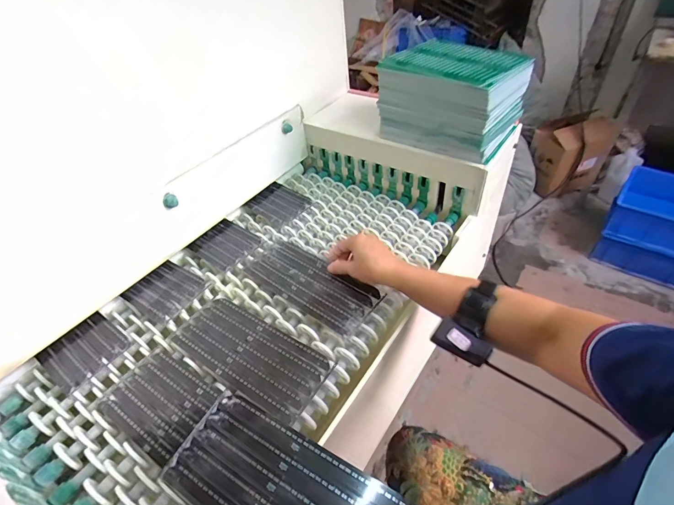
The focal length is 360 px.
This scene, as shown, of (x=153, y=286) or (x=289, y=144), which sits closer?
(x=153, y=286)

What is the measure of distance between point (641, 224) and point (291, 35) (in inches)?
57.64

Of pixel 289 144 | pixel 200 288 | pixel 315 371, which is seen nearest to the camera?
pixel 315 371

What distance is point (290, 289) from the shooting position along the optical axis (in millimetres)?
582

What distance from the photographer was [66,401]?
49.7cm

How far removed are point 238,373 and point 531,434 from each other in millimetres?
1149

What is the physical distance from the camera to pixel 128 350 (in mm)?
536

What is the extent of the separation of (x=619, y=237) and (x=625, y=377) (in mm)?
1591

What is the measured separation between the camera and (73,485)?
422 millimetres

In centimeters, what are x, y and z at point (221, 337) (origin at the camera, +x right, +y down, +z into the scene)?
(-16.6, 12.2, 52.5)

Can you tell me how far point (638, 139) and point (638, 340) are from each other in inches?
75.10

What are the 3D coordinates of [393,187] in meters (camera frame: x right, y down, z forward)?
(0.118, -0.138, 0.763)

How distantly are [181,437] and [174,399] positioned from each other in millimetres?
53

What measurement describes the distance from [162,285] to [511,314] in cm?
53.8

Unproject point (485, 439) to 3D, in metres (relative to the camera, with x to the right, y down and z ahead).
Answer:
(0.523, 0.657, 1.257)

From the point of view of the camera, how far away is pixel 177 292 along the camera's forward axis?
602mm

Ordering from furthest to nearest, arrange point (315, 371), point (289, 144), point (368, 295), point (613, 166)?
point (613, 166) → point (289, 144) → point (368, 295) → point (315, 371)

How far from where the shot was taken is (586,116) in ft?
5.608

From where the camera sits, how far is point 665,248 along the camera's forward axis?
140.8 cm

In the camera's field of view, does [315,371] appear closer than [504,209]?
Yes

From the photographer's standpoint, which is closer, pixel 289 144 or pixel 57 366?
pixel 57 366

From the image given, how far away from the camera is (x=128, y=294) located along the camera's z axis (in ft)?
1.998

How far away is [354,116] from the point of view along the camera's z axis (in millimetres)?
834
